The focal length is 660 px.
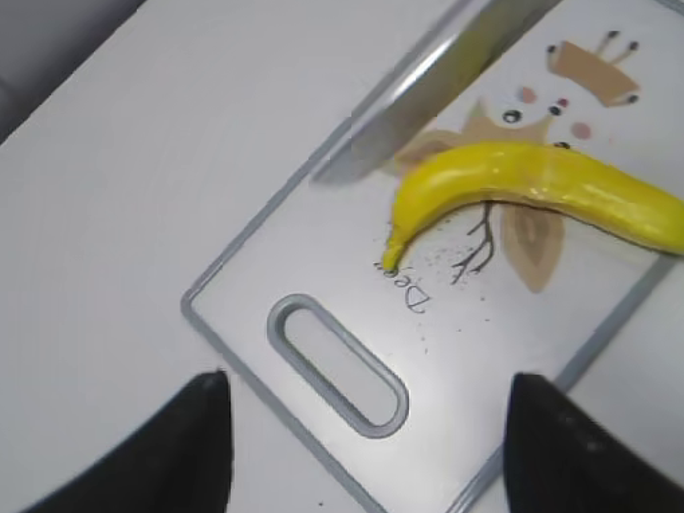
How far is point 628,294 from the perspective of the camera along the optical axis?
374 mm

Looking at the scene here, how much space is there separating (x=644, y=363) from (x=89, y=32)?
1.610 feet

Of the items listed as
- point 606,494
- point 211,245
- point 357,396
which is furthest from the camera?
point 211,245

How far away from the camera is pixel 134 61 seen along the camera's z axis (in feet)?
1.718

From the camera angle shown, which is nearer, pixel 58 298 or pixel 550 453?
pixel 550 453

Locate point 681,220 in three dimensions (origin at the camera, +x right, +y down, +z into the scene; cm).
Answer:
(18.0, -1.9, 34.7)

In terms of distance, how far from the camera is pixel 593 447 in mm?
90

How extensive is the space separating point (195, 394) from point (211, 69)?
432 millimetres

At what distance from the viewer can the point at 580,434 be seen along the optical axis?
9.3cm

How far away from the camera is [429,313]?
15.78 inches

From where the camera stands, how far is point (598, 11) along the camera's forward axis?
1.389ft

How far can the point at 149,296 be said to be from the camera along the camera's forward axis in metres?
0.464

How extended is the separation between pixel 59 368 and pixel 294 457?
185mm

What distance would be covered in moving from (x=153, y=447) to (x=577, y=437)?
5.9 centimetres

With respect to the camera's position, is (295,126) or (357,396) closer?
(357,396)

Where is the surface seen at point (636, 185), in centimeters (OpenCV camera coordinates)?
(16.0, -3.8, 35.7)

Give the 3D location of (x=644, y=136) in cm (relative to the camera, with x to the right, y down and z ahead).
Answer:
(18.2, -7.2, 39.5)

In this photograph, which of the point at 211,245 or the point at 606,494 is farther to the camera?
the point at 211,245

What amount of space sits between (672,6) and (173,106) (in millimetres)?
350

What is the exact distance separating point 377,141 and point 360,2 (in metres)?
0.114

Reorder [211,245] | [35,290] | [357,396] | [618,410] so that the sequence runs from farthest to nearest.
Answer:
[35,290]
[211,245]
[357,396]
[618,410]

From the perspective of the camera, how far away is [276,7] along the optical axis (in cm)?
49.8

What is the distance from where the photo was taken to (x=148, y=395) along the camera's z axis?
44.5 centimetres
